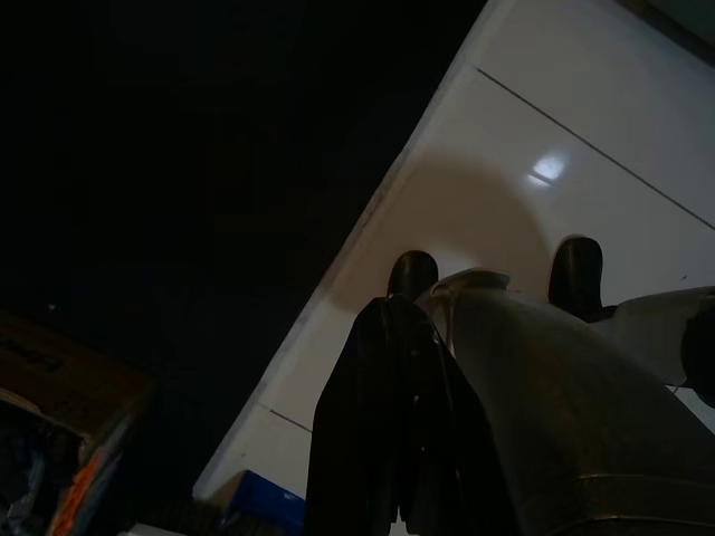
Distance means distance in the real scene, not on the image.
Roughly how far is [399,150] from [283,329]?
0.309 metres

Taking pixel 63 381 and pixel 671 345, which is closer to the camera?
pixel 671 345

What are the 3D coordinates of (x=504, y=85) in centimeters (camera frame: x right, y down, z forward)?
(20.5, -26.2, 66.2)

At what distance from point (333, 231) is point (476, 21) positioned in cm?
35.8

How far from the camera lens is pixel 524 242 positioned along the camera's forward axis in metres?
0.673

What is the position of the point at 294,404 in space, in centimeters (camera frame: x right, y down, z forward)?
(-10.3, 20.9, 68.5)

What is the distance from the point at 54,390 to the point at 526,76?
73.7cm

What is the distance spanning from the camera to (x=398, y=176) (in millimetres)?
656

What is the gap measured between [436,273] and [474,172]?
154 mm

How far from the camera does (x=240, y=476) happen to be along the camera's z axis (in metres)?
0.694

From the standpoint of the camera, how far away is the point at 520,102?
2.188ft

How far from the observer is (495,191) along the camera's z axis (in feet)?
2.173

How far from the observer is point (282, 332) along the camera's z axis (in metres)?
0.670

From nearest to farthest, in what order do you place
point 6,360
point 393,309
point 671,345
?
1. point 393,309
2. point 671,345
3. point 6,360

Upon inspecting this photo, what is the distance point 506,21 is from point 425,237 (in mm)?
325

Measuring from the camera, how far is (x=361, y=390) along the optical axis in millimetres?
73

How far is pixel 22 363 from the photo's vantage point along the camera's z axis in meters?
0.545

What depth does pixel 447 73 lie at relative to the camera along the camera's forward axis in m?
0.646

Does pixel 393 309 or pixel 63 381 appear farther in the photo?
pixel 63 381

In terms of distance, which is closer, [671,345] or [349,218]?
[671,345]

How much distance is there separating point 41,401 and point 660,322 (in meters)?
0.632

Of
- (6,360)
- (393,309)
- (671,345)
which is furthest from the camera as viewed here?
(6,360)

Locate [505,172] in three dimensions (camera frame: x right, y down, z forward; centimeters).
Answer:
(20.6, -13.5, 66.2)
